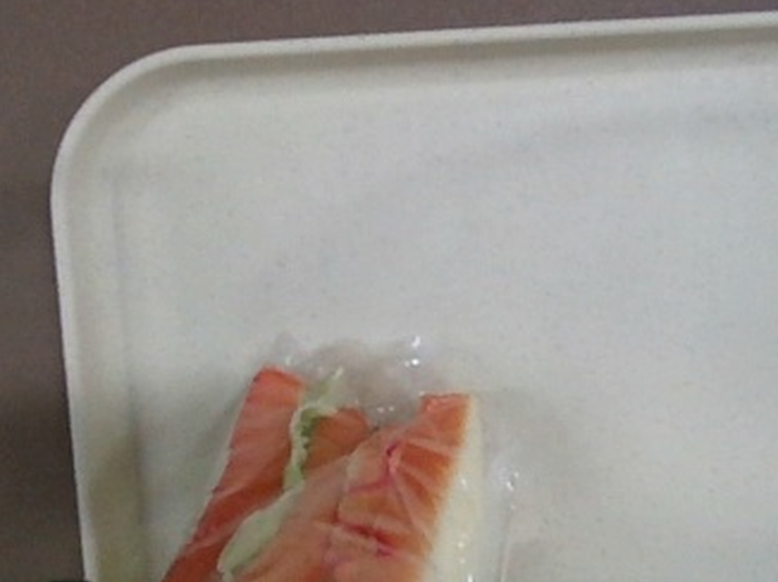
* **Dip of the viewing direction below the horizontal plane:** 89°
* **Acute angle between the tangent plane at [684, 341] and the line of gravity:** 90°
